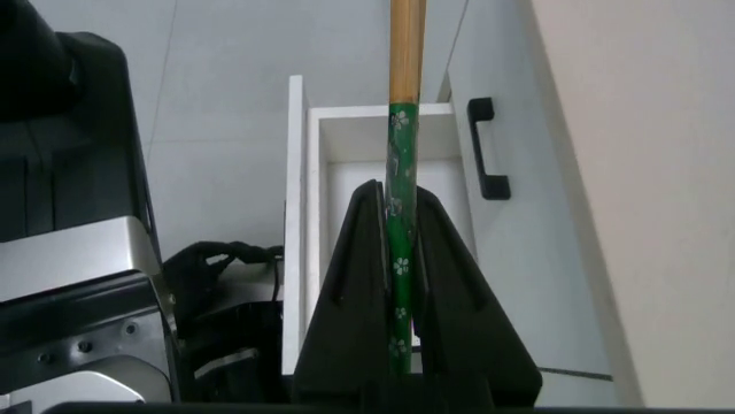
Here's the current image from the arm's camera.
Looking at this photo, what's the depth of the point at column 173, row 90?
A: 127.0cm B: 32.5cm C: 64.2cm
A
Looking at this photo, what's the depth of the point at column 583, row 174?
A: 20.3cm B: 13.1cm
A
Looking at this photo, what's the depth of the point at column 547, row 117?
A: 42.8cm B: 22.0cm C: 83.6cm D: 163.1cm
B
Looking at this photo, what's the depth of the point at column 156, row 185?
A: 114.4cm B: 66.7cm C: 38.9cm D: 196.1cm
A
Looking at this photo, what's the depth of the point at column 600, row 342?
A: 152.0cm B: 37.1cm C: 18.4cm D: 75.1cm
C
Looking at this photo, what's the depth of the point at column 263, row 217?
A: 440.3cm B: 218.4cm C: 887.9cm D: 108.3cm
D
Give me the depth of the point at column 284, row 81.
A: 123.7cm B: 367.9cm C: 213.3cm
A
